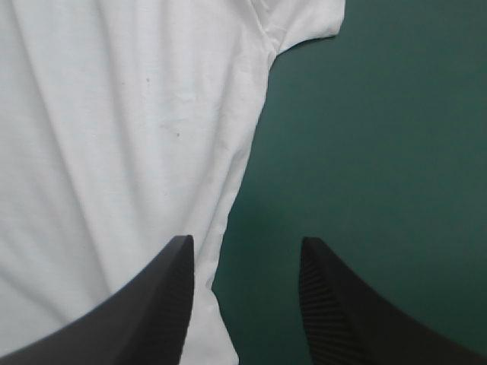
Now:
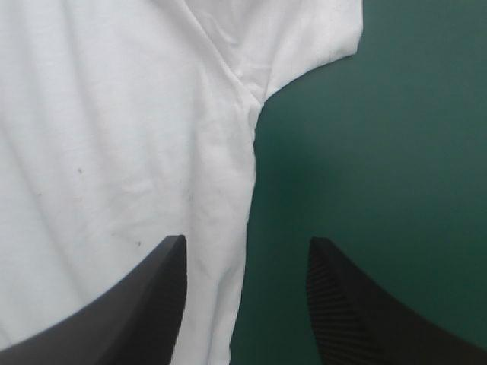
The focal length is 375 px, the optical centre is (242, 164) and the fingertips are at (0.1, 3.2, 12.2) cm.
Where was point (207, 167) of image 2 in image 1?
[237, 84]
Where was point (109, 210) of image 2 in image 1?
[162, 109]
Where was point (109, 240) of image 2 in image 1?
[158, 130]
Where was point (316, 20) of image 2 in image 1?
[317, 12]
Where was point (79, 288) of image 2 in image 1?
[129, 158]
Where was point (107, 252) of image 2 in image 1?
[155, 137]
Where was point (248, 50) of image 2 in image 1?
[275, 17]
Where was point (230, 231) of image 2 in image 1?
[245, 125]
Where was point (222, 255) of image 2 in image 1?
[237, 140]
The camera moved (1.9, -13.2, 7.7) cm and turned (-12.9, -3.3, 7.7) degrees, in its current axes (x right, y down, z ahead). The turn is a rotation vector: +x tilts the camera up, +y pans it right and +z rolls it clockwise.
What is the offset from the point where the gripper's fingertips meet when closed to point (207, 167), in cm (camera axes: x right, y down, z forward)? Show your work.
Same point in image 1: (237, 84)
Lens distortion: small
Corrected for the turn = (237, 84) rotated by (12.9, 3.3, -7.7) degrees = (242, -10)
Disparity in y = -10 - 167 = -177 px
Pixels from centre = -10 - 164 = -174 px
Depth = (focal length * move down - pixels from centre * move ahead) / disparity = (375 * (-13.2) - (-174) * 7.7) / (-177) = (-4950 - (-1339.8)) / (-177) = -3610.2 / (-177) = 20.4 cm
Right of the camera = (x - centre x) * depth / focal length = (207 - 242) * 20.4 / 375 = -1.9 cm
Down from the camera = (y - centre y) * depth / focal length = (167 - 164) * 20.4 / 375 = 0.2 cm
From the fingertips = (right, down, depth) - fingertips = (-1.9, 0.2, 20.4) - (0.1, 3.2, 12.2) = (-2.0, -3.0, 8.2) cm
If I closed now, would that point be between the fingertips? no
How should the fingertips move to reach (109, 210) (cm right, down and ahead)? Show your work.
Same point in image 1: (162, 109)
Lens distortion: small
Corrected for the turn = (162, 109) rotated by (12.9, 3.3, -7.7) degrees = (168, 30)
Disparity in y = 30 - 210 = -180 px
Pixels from centre = 30 - 164 = -134 px
Depth = (focal length * move down - pixels from centre * move ahead) / disparity = (375 * (-13.2) - (-134) * 7.7) / (-180) = (-4950 - (-1031.8)) / (-180) = -3918.2 / (-180) = 21.8 cm
Right of the camera = (x - centre x) * depth / focal length = (109 - 242) * 21.8 / 375 = -7.7 cm
Down from the camera = (y - centre y) * depth / focal length = (210 - 164) * 21.8 / 375 = 2.7 cm
From the fingertips = (right, down, depth) - fingertips = (-7.7, 2.7, 21.8) - (0.1, 3.2, 12.2) = (-7.8, -0.5, 9.6) cm
If I closed now, would that point be between the fingertips? no
